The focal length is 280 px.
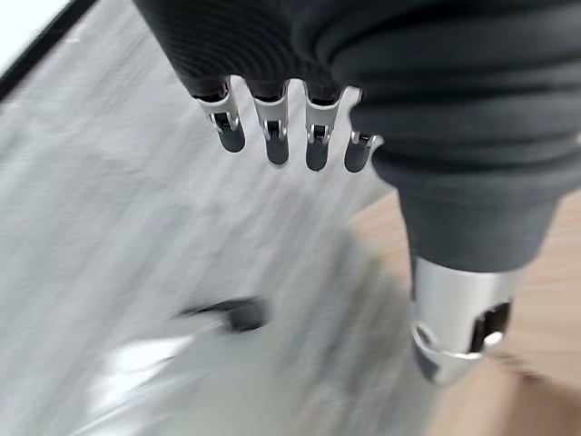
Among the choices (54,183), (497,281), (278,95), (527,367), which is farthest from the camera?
(54,183)

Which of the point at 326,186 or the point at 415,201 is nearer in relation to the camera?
the point at 415,201

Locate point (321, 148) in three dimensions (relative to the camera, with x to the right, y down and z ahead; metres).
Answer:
(0.018, -0.057, 0.190)

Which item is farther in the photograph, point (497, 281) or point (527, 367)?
point (527, 367)

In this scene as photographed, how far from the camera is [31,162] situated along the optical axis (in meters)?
0.584

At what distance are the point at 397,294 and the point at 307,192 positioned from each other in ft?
1.049

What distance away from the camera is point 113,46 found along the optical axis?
65.9 centimetres

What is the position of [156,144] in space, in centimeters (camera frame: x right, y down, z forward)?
(-30.8, -19.5, 63.6)

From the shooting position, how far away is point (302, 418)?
1.917 ft

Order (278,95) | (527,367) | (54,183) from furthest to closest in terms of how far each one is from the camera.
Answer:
(54,183) → (527,367) → (278,95)

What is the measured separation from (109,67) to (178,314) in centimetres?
57.4

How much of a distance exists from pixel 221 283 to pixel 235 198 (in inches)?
7.57

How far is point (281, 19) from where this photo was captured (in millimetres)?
64

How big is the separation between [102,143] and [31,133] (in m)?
0.138

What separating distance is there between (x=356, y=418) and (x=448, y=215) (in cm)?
67.9

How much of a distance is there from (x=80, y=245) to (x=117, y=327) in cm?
17.9

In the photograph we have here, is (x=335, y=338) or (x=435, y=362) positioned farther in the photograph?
(x=335, y=338)

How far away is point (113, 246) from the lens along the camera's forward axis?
1.913 ft

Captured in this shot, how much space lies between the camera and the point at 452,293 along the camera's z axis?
0.220 ft

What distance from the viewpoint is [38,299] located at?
54.3 cm

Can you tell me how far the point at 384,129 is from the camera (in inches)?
2.39

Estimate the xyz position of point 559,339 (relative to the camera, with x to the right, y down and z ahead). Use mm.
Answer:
(344, 139, 369)

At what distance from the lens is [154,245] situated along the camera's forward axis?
597 mm
